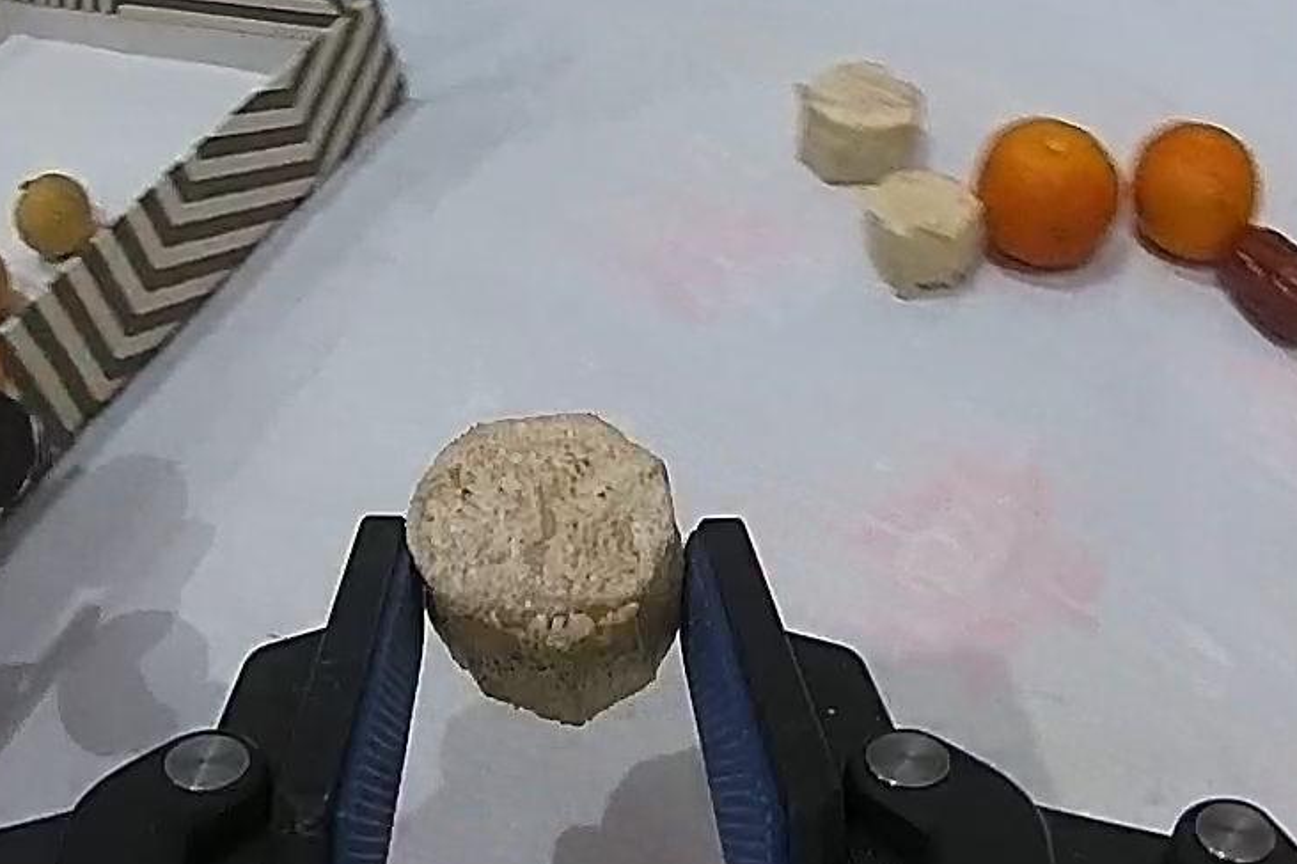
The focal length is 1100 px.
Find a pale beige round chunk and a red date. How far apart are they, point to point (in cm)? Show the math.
Pale beige round chunk: at (545, 584), depth ≈ 10.9 cm
Red date: at (1281, 282), depth ≈ 18.9 cm
Difference in the image plane ≈ 15.7 cm
Depth difference = 18.9 − 10.9 = 8.0 cm
Straight-line distance = √(difference in the image plane² + depth difference²) = √(15.7² + 8.0²) = 17.6 cm
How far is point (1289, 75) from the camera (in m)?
0.25
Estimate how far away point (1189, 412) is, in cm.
19.0
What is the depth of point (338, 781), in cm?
7.8
